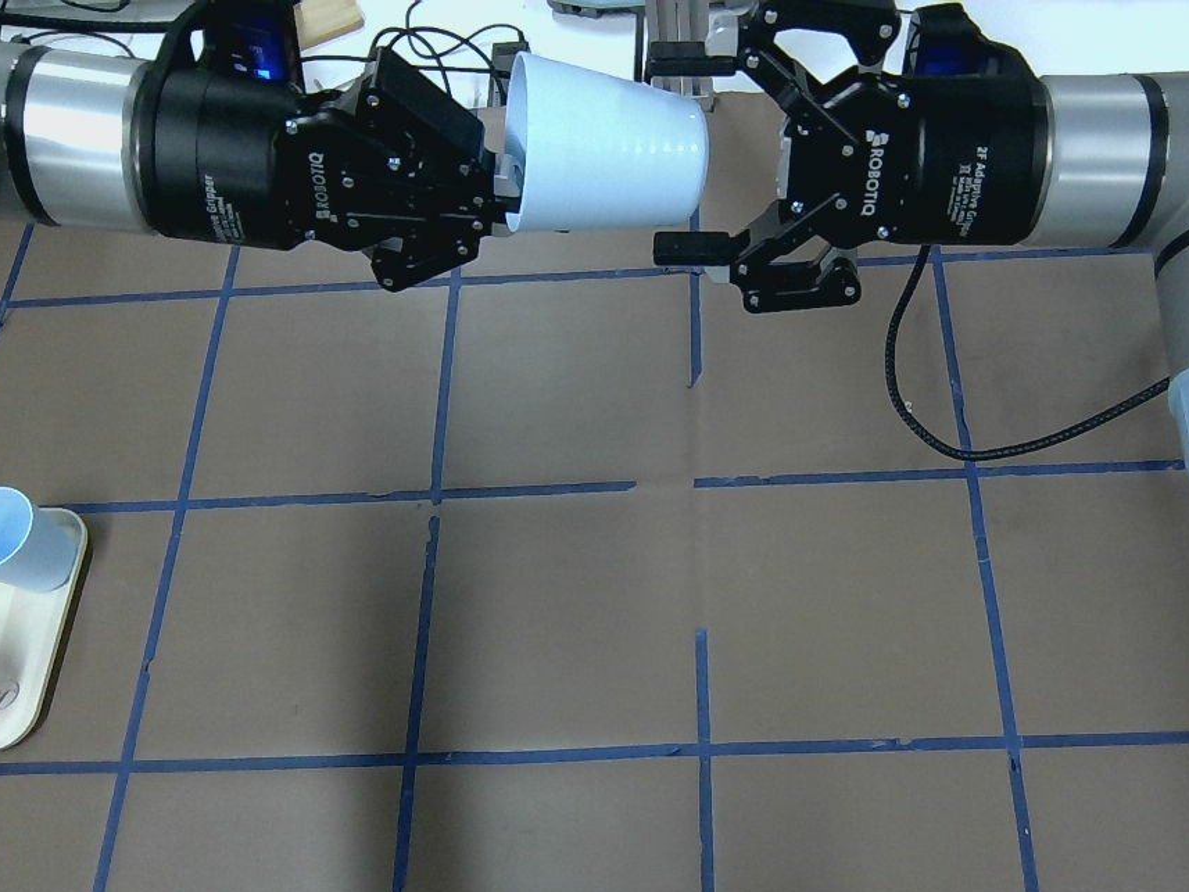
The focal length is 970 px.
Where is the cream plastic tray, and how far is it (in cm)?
(6, 609), 86.7 cm
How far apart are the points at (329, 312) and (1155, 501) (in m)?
0.809
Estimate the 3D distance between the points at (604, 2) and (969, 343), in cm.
67.4
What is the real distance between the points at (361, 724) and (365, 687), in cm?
3.3
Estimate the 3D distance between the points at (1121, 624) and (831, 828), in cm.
29.7
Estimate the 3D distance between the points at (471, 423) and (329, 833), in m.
0.377
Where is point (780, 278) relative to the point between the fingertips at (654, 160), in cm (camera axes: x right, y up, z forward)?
6.4, -4.3, 5.2
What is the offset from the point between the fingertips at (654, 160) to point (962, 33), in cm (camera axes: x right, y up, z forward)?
15.0, 7.0, 2.2
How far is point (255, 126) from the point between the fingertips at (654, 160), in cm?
17.3
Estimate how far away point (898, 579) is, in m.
0.834
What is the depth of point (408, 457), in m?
0.911
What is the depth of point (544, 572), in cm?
86.0
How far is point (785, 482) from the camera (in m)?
0.877
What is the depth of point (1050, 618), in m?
0.818
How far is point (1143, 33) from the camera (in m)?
1.185
